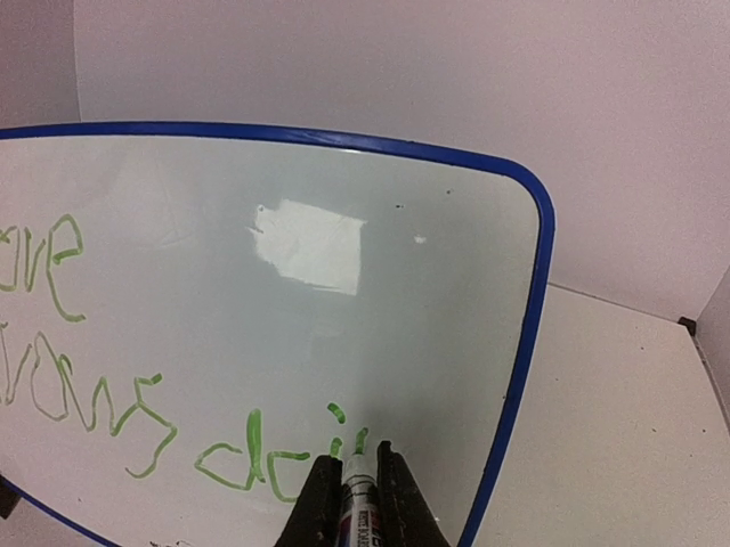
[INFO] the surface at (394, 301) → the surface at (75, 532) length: 9.5 in
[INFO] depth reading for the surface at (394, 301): 5.0 in
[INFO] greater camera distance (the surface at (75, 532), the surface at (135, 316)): the surface at (75, 532)
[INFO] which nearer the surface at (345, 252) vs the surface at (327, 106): the surface at (345, 252)
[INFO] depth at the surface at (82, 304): 5.4 in
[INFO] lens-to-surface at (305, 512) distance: 2.6 in
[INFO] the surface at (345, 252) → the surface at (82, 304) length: 4.5 in
